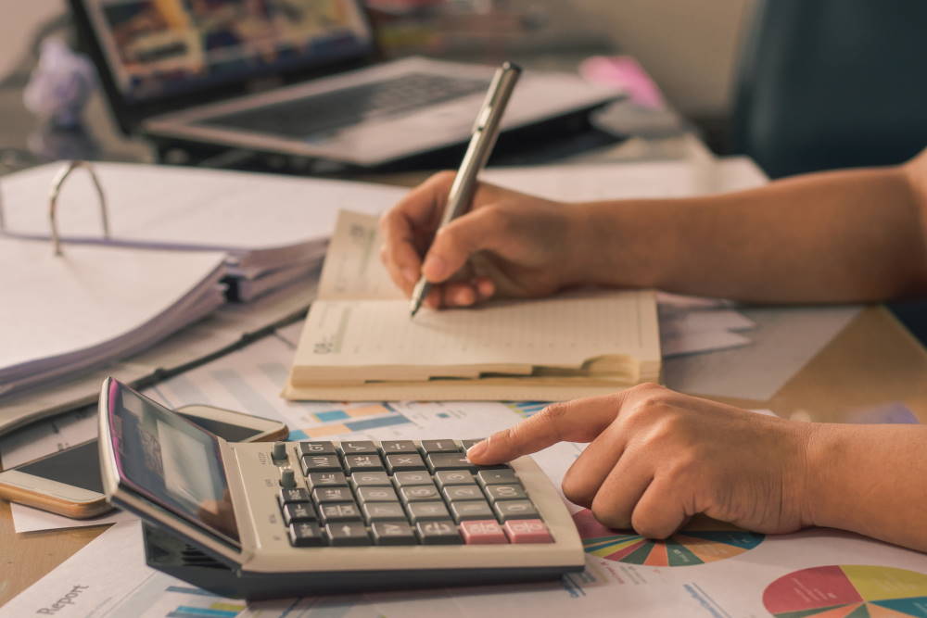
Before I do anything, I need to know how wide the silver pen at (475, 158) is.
~1.1 centimetres.

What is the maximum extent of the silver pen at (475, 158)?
~14.2 centimetres.

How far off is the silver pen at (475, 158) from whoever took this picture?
~79.3 centimetres.

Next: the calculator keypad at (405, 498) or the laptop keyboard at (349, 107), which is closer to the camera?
The calculator keypad.

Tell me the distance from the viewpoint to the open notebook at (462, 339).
~74.2 centimetres.

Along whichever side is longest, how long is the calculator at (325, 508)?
~18.4 centimetres.

